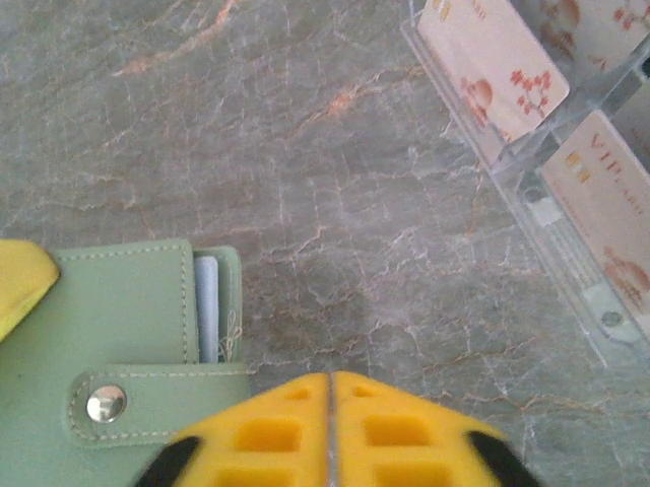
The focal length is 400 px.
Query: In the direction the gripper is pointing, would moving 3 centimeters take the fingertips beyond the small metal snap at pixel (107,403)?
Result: Yes
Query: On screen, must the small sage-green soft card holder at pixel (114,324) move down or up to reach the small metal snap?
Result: Down
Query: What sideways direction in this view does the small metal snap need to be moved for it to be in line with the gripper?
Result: Right
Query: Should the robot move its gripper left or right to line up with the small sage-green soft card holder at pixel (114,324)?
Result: Left
